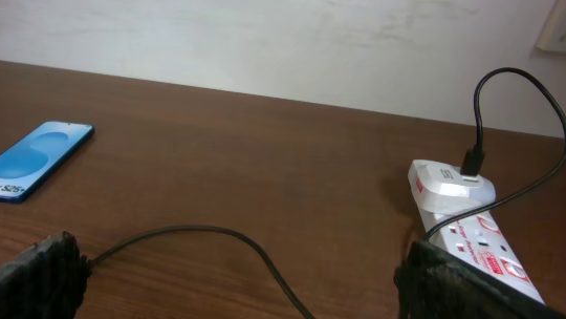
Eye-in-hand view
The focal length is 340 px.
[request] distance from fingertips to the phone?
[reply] 14.5in in a straight line.
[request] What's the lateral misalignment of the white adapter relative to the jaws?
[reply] About 7.7in to the right, I think.
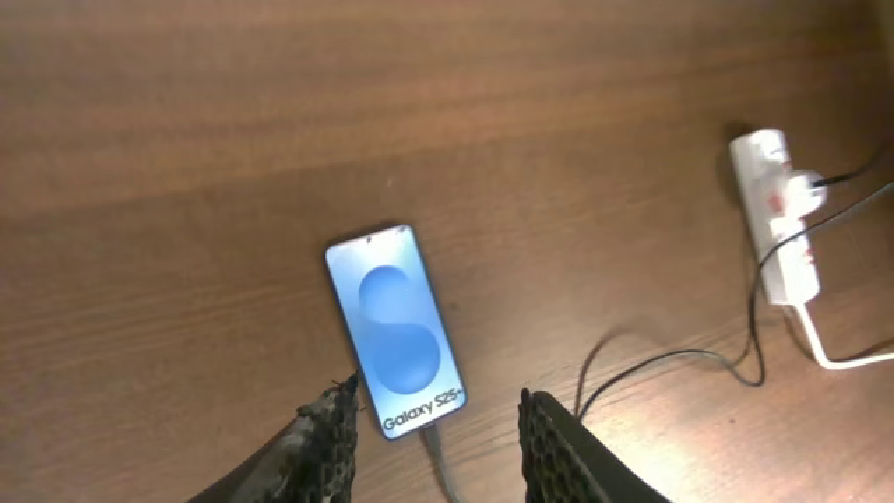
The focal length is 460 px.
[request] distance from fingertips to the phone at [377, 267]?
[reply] 10.5in in a straight line.
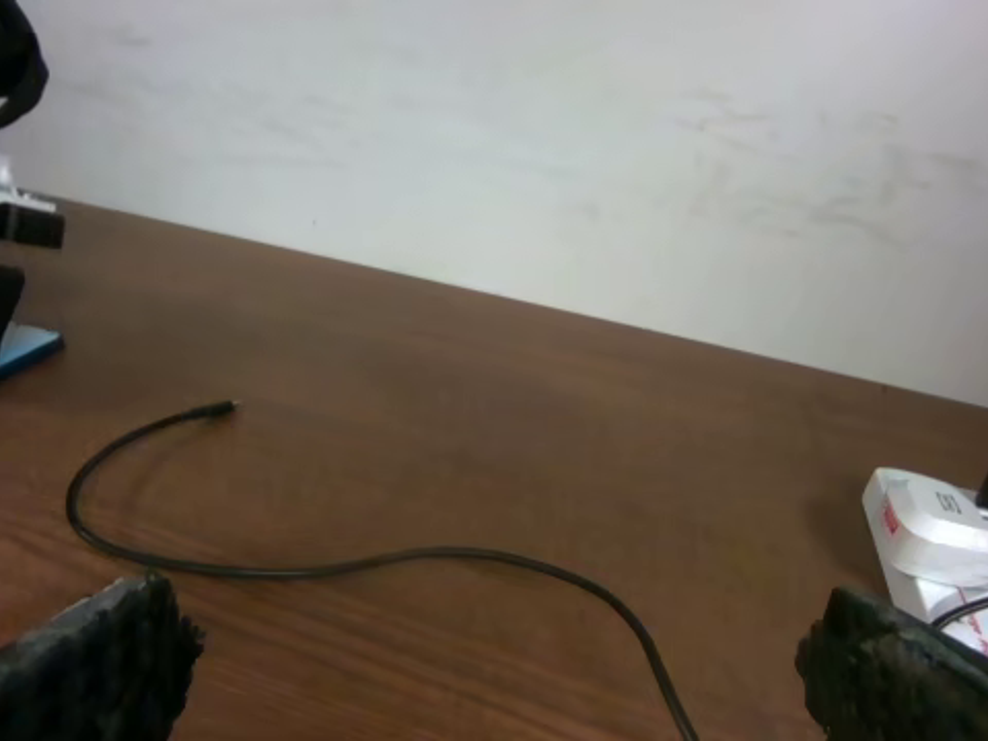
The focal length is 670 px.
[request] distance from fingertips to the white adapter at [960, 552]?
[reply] 12.7in in a straight line.
